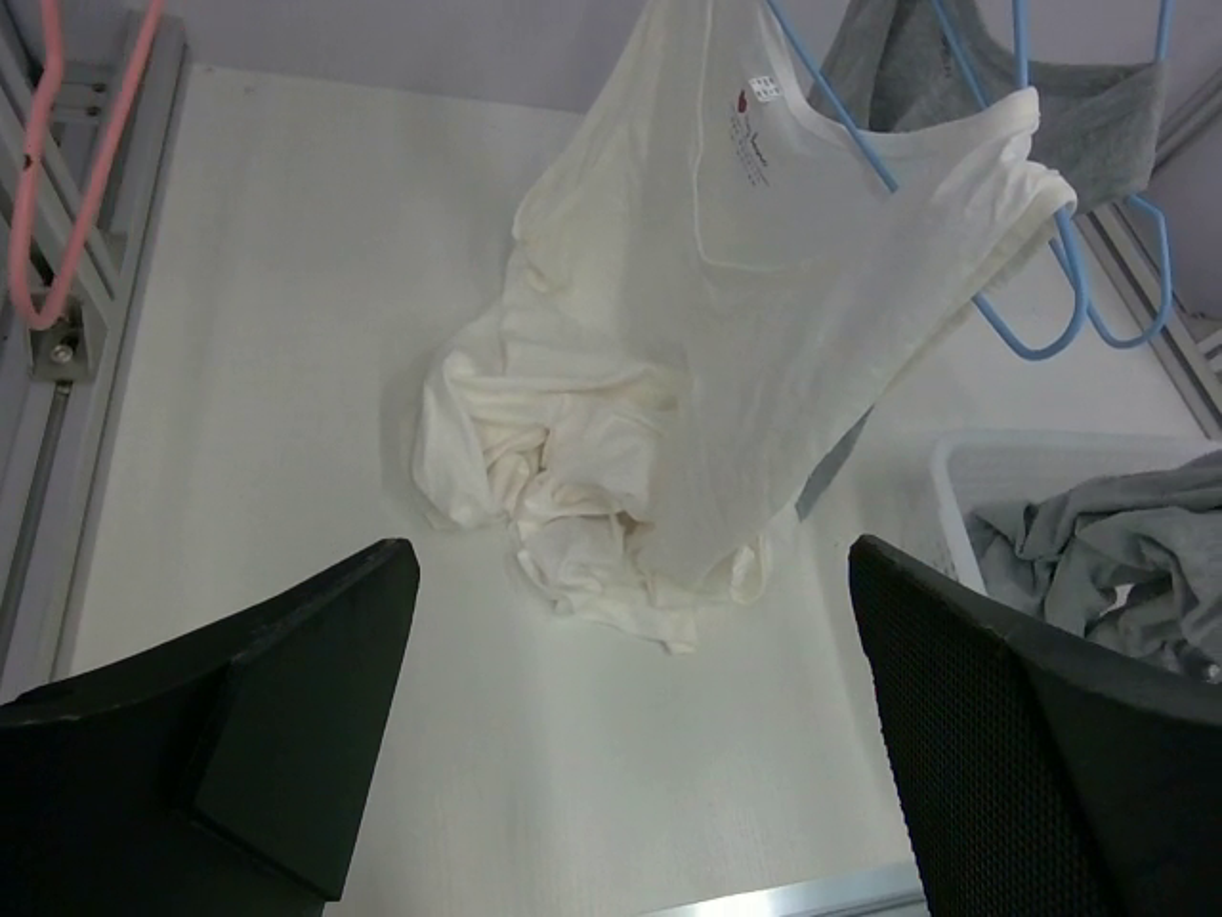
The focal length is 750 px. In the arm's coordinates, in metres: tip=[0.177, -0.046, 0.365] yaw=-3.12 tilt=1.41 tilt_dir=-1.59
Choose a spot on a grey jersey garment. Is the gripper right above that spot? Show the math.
Grey jersey garment: pixel (892, 71)
Spot straight below the gripper: (474, 784)
Offset right in the image ≈ 0.194 m
Offset up in the image ≈ 0.385 m
Image right, in the arm's axes = (cos(yaw), sin(yaw)) = (cos(-3.12), sin(-3.12)) = (-1.000, -0.022)
Image up, in the arm's axes = (-sin(yaw), cos(yaw)) = (0.022, -1.000)
Move = offset right × image right + offset up × image up = 0.194 × (-1.000, -0.022) + 0.385 × (0.022, -1.000) = (-0.186, -0.389) m
New position = tip + move = (0.177, -0.046) + (-0.186, -0.389) = (-0.009, -0.435) m
Distance to move = √((-0.186)² + (-0.389)²) = 0.431 m
Lined up (within 0.02 m)? 0.431 ≥ 0.02, so no
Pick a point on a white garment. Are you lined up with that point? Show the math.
White garment: pixel (722, 287)
Spot straight below the gripper: (474, 784)
Offset right in the image ≈ 0.099 m
Offset up in the image ≈ 0.246 m
Image right, in the arm's axes = (cos(yaw), sin(yaw)) = (cos(-3.12), sin(-3.12)) = (-1.000, -0.022)
Image up, in the arm's axes = (-sin(yaw), cos(yaw)) = (0.022, -1.000)
Move = offset right × image right + offset up × image up = 0.099 × (-1.000, -0.022) + 0.246 × (0.022, -1.000) = (-0.094, -0.248) m
New position = tip + move = (0.177, -0.046) + (-0.094, -0.248) = (0.083, -0.294) m
Distance to move = √((-0.094)² + (-0.248)²) = 0.265 m
Lined up (within 0.02 m)? 0.265 ≥ 0.02, so no
